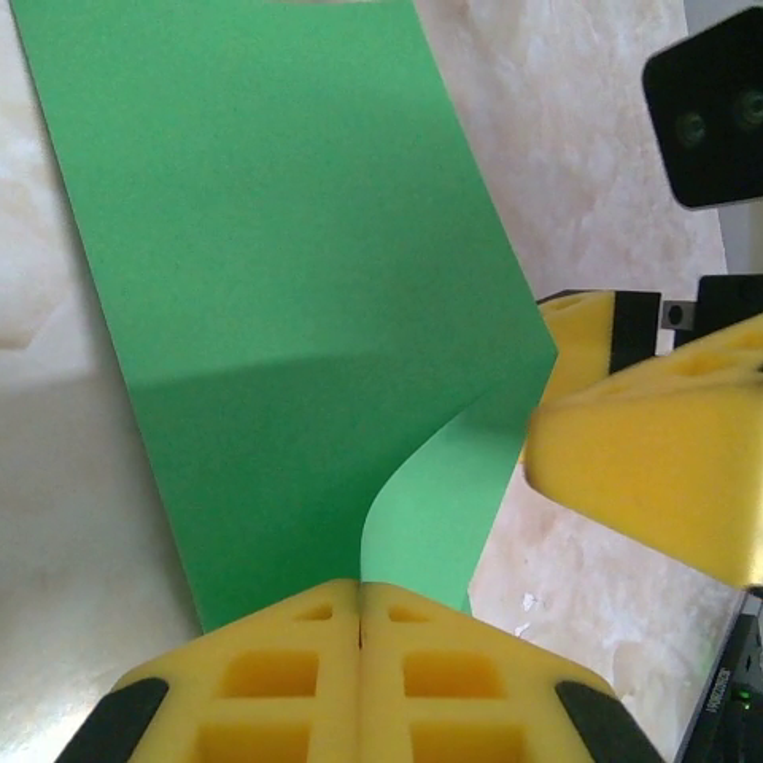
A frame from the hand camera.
Question: In the left-right direction, how far is the green sheet at x=313, y=290 from the fingers? Give it in cm.
Answer: 1.0 to the left

Question: How far forward, along the gripper's axis, is the green sheet at x=313, y=290 from the tips of the jaws? Give it in cm. Just the number.
Answer: 6.1

Question: Along the gripper frame's vertical axis, how far is the green sheet at x=313, y=290 from where the gripper points? Give it in cm.
Answer: 3.2 up

